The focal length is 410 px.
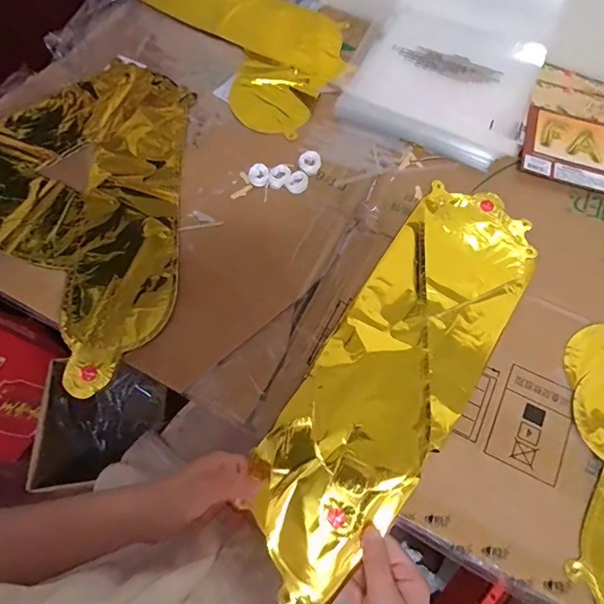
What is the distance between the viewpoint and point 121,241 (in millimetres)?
458

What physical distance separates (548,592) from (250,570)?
0.848 feet

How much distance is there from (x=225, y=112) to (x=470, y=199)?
0.329m

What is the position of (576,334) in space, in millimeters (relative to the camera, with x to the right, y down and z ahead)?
(277, 33, 390)

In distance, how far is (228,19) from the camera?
0.629 meters

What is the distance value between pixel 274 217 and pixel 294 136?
122 millimetres

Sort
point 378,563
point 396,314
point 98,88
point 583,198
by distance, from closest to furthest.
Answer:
point 378,563
point 396,314
point 583,198
point 98,88

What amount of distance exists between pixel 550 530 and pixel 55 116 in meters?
0.700

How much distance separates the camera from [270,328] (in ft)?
1.377

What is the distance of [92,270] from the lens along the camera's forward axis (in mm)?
450

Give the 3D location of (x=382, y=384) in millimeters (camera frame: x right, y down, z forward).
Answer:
(76, 77, 381)

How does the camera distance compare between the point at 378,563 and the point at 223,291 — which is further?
the point at 223,291

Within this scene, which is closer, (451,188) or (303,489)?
(303,489)

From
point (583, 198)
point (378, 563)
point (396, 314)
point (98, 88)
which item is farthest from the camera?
point (98, 88)

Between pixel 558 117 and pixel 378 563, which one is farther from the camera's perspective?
pixel 558 117

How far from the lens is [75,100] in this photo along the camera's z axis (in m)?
0.532

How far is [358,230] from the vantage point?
45.3 centimetres

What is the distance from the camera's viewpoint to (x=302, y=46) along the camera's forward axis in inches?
26.70

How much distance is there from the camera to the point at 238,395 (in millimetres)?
397

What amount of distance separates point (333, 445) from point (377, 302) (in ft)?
0.468

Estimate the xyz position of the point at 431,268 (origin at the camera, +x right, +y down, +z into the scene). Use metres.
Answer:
(0.136, -0.035, 0.415)

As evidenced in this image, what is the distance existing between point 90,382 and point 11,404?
0.794 metres

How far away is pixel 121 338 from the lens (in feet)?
1.357
